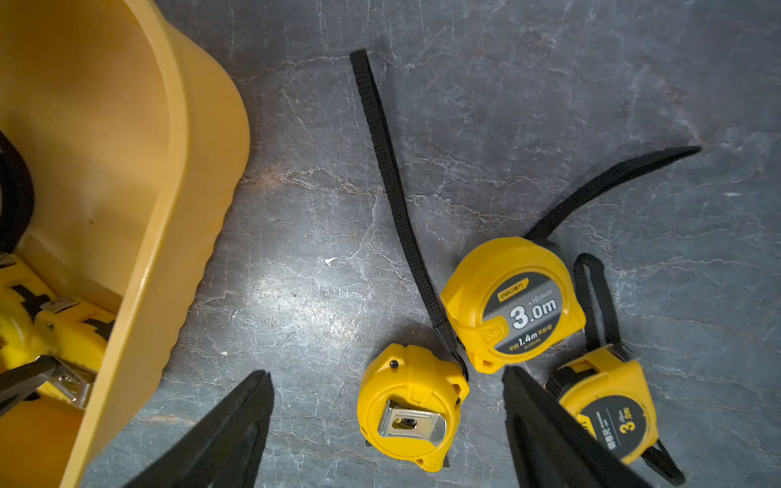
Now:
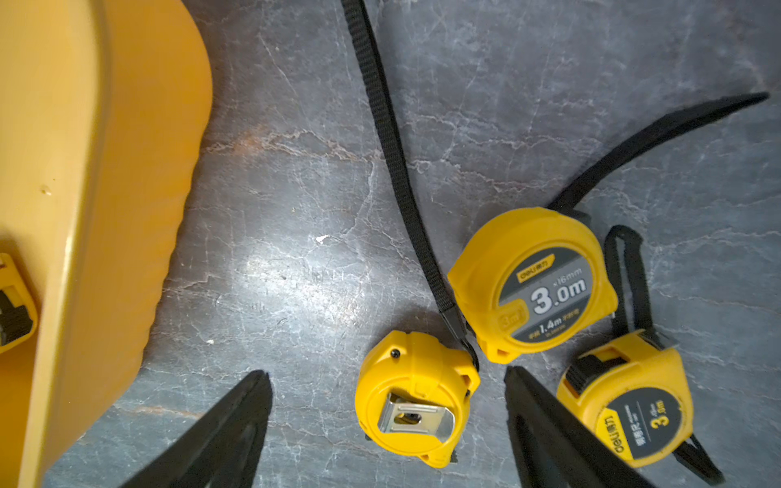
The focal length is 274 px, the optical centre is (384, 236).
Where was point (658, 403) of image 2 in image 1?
[625, 409]
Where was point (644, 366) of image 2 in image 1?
[611, 376]
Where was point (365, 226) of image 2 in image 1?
[368, 250]
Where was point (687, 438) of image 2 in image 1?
[653, 443]
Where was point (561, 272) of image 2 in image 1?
[534, 293]
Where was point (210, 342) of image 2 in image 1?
[224, 353]
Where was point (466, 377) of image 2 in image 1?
[457, 386]
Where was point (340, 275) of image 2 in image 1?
[345, 293]
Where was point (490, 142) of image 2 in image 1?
[476, 181]
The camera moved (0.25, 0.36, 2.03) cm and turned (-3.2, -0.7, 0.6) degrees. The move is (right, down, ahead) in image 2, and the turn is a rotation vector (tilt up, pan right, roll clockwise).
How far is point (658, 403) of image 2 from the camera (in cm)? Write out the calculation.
Match in image 1: (625, 409)
Lens distortion: small, but non-square pixels can throw off triangulation
Depth by eye: about 12.7 cm
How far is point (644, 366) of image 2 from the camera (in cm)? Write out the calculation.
Match in image 1: (611, 376)
Lens distortion: small, but non-square pixels can throw off triangulation
Depth by eye: about 12.5 cm
